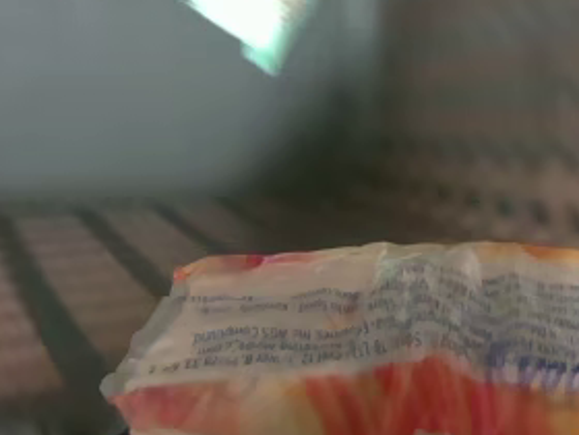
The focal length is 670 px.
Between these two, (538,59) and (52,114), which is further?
(52,114)

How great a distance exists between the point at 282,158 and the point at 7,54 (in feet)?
0.49

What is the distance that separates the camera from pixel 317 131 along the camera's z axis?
422 millimetres

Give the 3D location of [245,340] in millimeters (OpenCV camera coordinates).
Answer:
(-4, 12, 68)

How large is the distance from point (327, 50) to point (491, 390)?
38.4cm

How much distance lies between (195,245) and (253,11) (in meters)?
0.14

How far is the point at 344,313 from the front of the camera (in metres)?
0.07

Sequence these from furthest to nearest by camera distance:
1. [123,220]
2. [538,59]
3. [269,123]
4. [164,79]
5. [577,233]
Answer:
[269,123] > [164,79] > [123,220] > [538,59] > [577,233]

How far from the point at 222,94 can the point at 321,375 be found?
0.35 m

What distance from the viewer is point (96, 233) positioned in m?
0.33

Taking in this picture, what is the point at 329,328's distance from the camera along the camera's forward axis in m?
0.07

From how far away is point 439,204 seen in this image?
0.37 metres

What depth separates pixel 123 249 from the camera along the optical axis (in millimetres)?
312

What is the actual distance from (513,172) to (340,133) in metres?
0.13

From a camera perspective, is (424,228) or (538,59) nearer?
(538,59)

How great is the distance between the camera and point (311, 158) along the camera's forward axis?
420 mm

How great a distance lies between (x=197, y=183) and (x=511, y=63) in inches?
7.29

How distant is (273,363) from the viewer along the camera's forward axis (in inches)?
2.53

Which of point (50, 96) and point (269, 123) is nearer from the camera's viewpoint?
point (50, 96)

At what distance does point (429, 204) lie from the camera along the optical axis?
1.229 feet

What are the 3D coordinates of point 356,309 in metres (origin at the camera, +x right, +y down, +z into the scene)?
(0.007, 0.009, 0.069)

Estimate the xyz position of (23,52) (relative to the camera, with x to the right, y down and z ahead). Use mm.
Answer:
(-126, -81, 358)

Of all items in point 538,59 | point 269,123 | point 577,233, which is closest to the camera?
point 577,233
